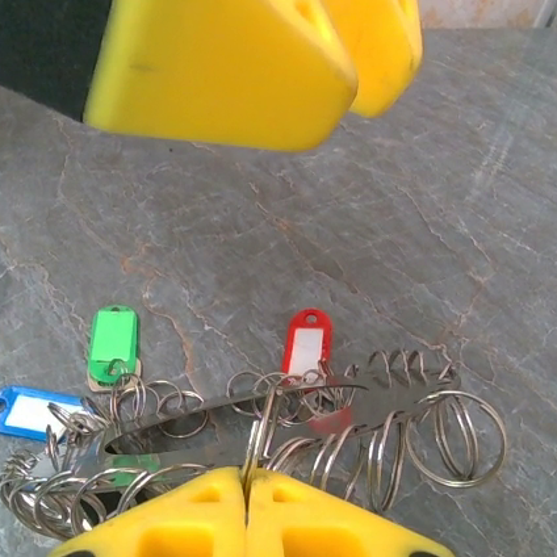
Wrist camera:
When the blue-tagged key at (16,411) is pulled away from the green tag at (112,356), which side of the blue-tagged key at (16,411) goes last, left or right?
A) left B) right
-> B
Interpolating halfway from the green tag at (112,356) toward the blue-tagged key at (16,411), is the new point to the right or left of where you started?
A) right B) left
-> B
